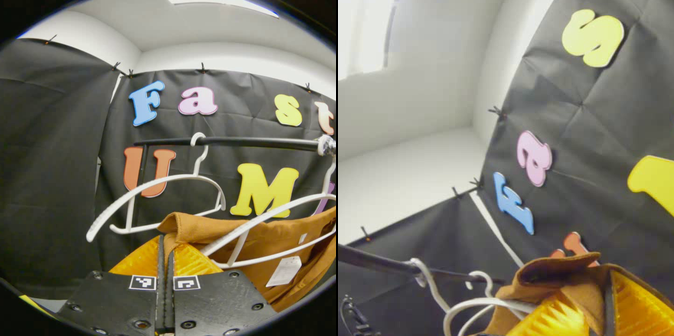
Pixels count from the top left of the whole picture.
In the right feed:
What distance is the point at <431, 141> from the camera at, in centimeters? 244.9 cm.
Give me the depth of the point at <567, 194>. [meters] 0.840 m.
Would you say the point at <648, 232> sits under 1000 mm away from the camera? Yep.
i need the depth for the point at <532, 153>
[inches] 39.0 in.
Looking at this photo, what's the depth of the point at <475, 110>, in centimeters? 237.4 cm.
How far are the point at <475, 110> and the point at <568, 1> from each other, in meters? 1.740 m.
